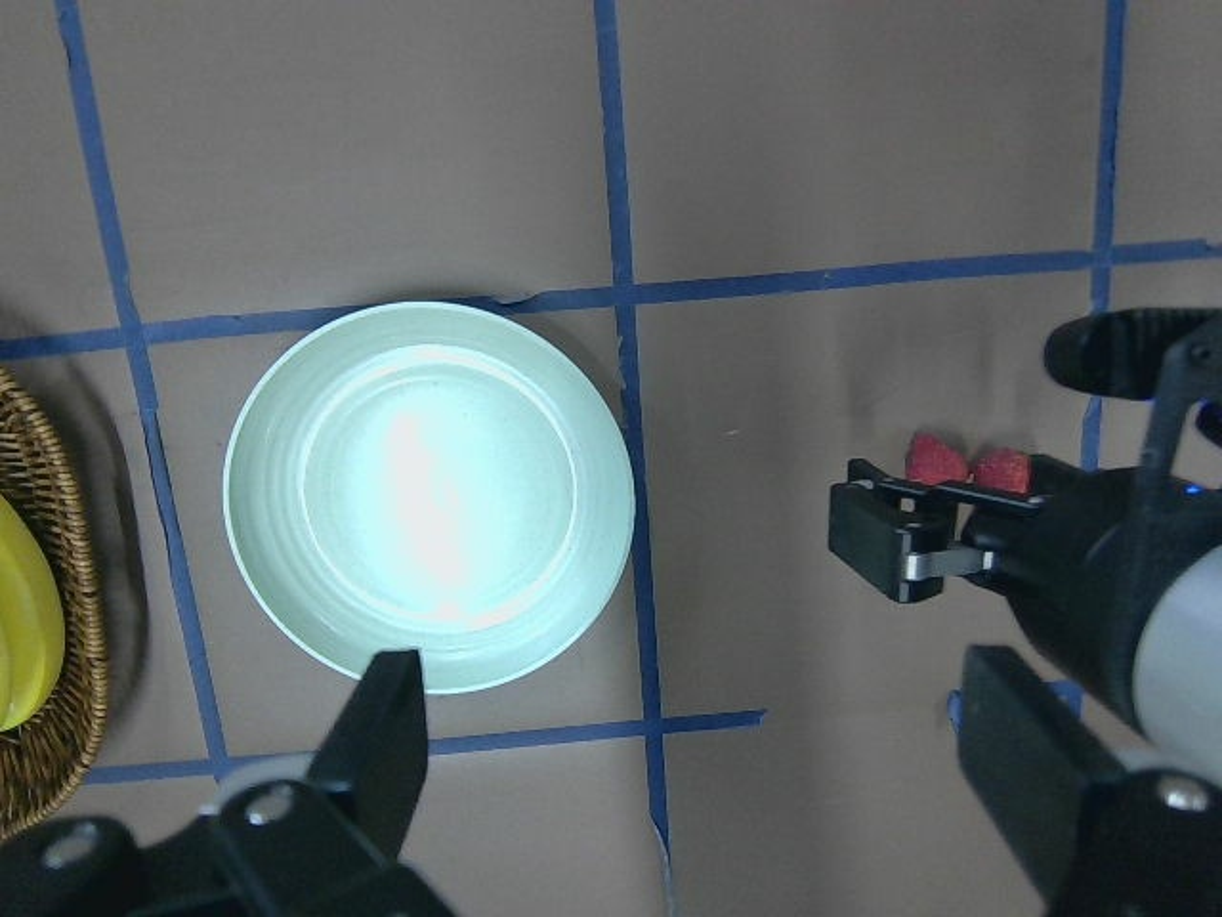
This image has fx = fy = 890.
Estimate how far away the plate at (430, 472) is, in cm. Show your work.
Actual span ≈ 19.7 cm
Edge pixels: (229, 452), (628, 538)
Span in the image = √((628 - 229)² + (538 - 452)²) = 408 px
Distance = focal length · actual span / span in the image = 890 · 19.7 / 408 = 43.0 cm
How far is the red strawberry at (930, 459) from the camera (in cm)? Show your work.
Actual span ≈ 2.9 cm
Edge pixels: (907, 454), (966, 468)
Span in the image = √((966 - 907)² + (468 - 454)²) = 61 px
Distance = focal length · actual span / span in the image = 890 · 2.9 / 61 = 42.3 cm
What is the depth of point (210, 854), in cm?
9.3
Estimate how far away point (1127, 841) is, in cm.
9.3
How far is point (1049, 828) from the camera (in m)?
0.115
